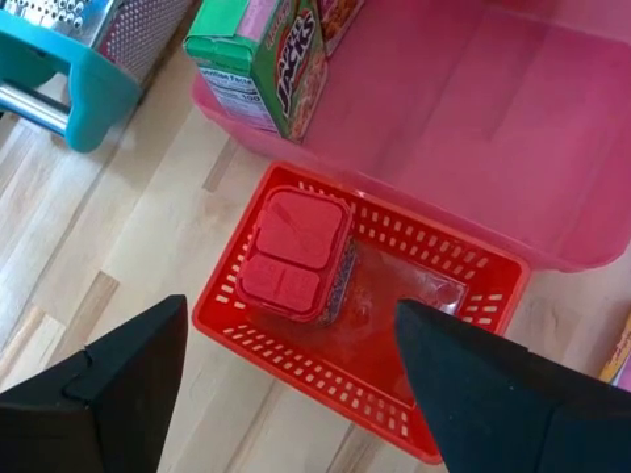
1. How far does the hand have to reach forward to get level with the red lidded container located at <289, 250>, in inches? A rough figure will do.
Approx. 4 inches
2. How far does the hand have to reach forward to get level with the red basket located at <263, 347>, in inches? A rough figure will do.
Approx. 5 inches
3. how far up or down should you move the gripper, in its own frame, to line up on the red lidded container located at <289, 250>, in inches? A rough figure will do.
1 inch down
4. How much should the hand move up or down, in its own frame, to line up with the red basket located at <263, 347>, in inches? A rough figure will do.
Down by 4 inches
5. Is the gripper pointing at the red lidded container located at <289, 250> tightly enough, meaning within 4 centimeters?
Yes
